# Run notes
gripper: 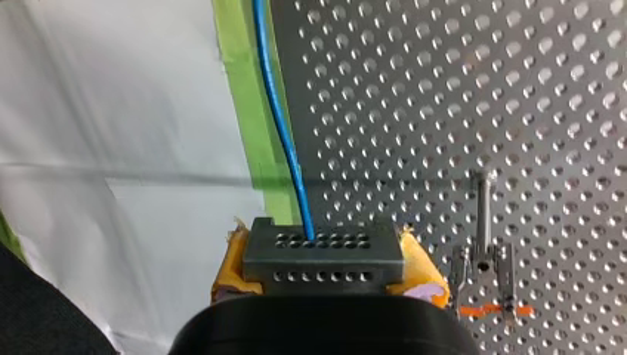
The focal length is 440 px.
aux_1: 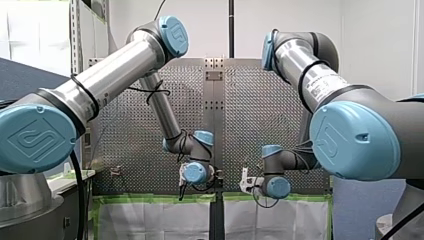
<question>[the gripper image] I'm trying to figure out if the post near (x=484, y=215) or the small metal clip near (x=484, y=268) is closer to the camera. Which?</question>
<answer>The small metal clip</answer>
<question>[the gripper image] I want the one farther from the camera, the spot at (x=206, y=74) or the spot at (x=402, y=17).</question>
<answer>The spot at (x=206, y=74)</answer>
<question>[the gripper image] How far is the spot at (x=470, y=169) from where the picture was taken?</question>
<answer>About 14 inches</answer>
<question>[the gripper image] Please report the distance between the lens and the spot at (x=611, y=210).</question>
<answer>About 13 inches</answer>
